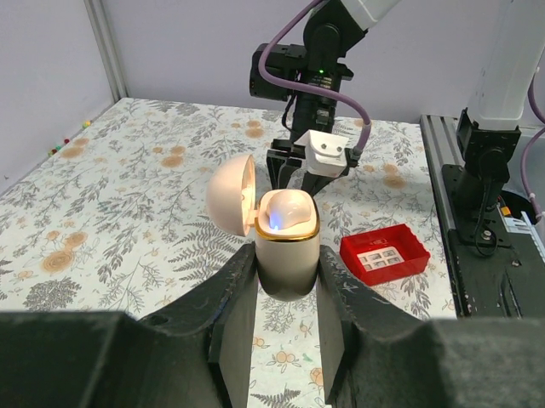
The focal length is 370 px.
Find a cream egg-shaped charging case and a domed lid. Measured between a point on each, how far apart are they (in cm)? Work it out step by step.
Cream egg-shaped charging case: pixel (283, 218), depth ≈ 11.9 cm
Domed lid: pixel (230, 189), depth ≈ 11.5 cm
Offset in the image plane ≈ 1.9 cm
Depth offset = 11.9 - 11.5 = 0.4 cm
Distance = √(offset in the image plane² + depth offset²) = √(1.9² + 0.4²) = 1.9 cm
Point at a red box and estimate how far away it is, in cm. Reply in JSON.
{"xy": [396, 235], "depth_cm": 51.6}
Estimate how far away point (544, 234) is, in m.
0.541
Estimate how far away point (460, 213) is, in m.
0.563
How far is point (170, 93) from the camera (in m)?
0.899
